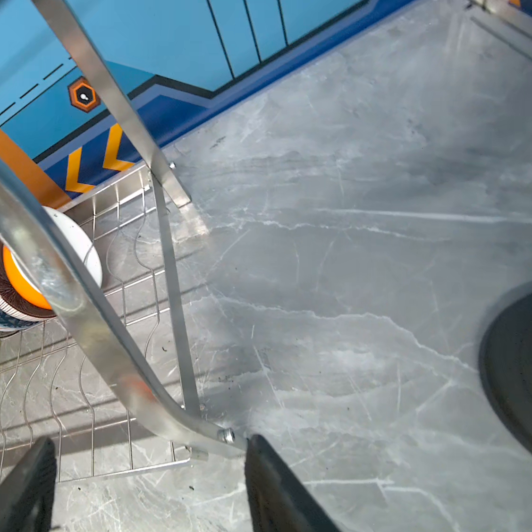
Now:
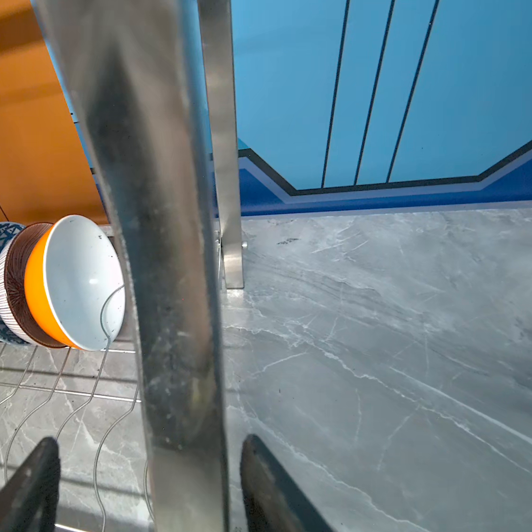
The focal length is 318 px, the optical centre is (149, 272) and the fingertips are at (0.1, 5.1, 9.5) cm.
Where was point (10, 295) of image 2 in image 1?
[6, 294]
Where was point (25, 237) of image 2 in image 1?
out of view
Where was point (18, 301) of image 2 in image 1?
[15, 295]
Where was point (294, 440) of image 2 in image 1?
[253, 298]
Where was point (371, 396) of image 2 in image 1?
[303, 239]
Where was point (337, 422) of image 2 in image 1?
[282, 270]
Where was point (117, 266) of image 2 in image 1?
[81, 232]
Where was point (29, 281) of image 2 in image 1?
[11, 276]
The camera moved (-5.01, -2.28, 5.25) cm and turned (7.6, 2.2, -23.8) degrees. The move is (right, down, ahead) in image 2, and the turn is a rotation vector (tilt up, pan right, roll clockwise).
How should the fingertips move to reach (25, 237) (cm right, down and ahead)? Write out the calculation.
In image 1: out of view, so can't triangulate
Depth by eye: about 28.5 cm
Right of the camera: about -11.1 cm
Down from the camera: about -2.9 cm
Offset = (right, down, depth) - fingertips = (-11.1, -2.9, 28.5) - (0.1, 5.1, 9.5) = (-11.2, -8.0, 19.0) cm
If I closed now, would that point be between the fingertips? no
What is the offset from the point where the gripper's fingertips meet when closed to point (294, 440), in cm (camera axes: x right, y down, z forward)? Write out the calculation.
In image 1: (253, 298)
Lens distortion: small
With the camera's turn undone = (253, 298) rotated by (-7.6, -2.2, 23.8) degrees = (214, 378)
Disparity in x = 214 - 294 = -80 px
Pixels from centre = 214 - 149 = 65 px
Depth = (focal length * move right - pixels from centre * move ahead) / disparity = (318 * (-5.01) - 65 * 5.25) / (-80) = (-1593.18 - 341.25) / (-80) = -1934.43 / (-80) = 24.2 cm
Right of the camera: about 11.0 cm
Down from the camera: about 11.9 cm
Offset = (right, down, depth) - fingertips = (11.0, 11.9, 24.2) - (0.1, 5.1, 9.5) = (10.9, 6.8, 14.7) cm
If I closed now, would that point be between the fingertips? no
